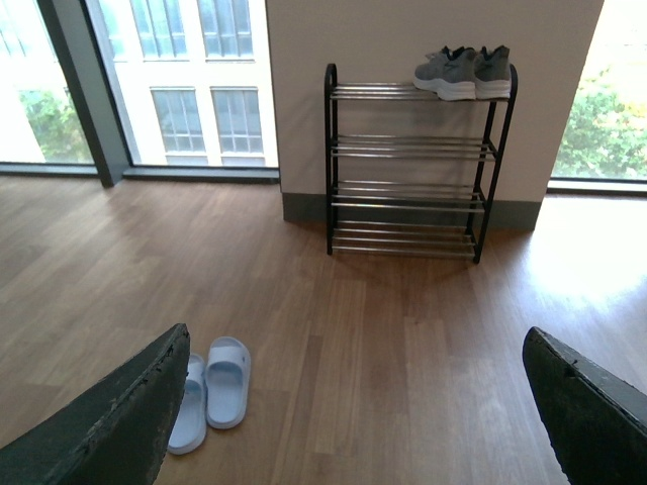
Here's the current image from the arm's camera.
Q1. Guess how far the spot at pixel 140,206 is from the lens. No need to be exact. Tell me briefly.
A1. 1.5 metres.

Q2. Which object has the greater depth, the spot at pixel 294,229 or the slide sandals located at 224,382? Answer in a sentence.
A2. The spot at pixel 294,229 is farther.

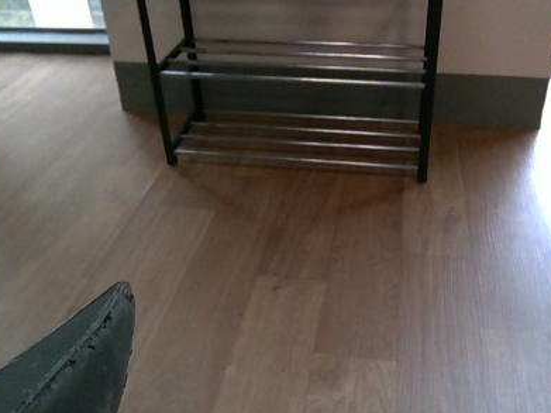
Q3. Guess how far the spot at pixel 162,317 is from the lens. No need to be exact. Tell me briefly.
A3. 0.8 metres.

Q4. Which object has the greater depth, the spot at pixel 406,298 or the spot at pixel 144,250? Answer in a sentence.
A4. The spot at pixel 144,250 is farther.

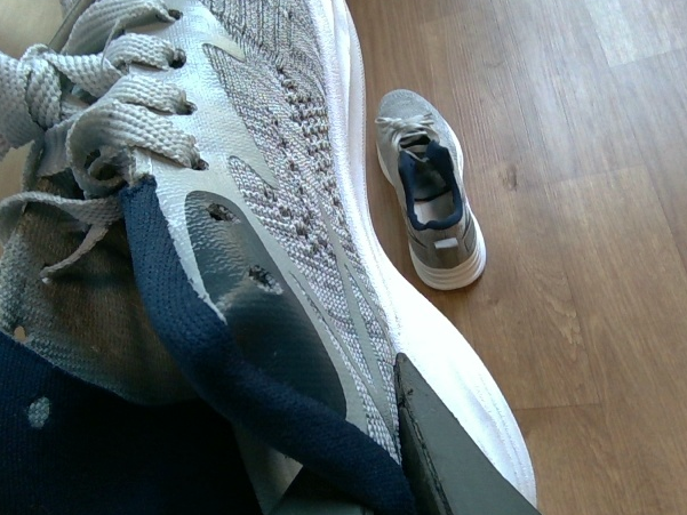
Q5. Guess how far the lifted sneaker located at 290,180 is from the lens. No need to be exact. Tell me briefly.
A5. 0.1 metres.

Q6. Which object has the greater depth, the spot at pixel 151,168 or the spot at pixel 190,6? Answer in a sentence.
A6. The spot at pixel 190,6 is farther.

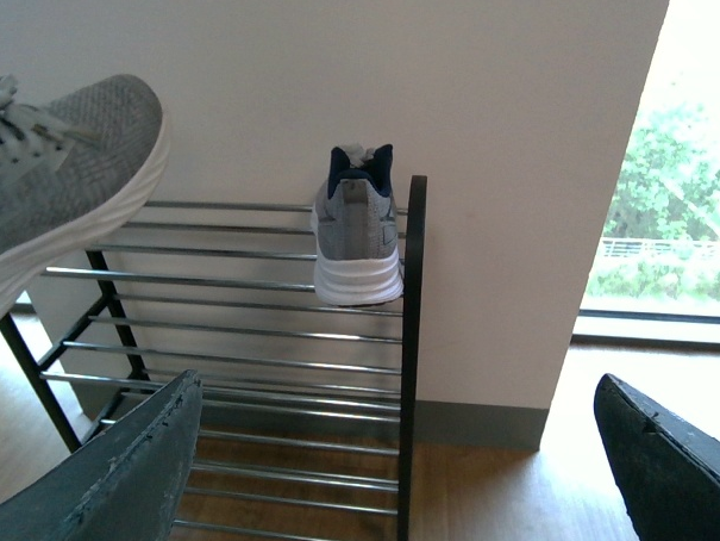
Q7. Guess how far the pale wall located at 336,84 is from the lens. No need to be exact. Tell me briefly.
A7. 0.5 metres.

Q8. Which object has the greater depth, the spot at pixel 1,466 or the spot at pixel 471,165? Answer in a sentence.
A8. The spot at pixel 1,466 is farther.

